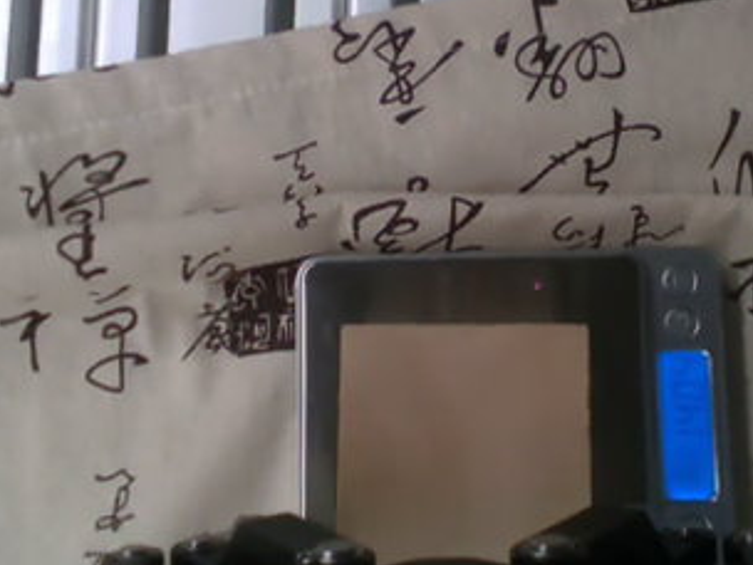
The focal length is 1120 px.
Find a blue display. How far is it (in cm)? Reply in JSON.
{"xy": [684, 365], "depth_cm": 32.6}
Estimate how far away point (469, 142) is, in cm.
34.0
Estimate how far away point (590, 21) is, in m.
0.344
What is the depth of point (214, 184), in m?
0.339
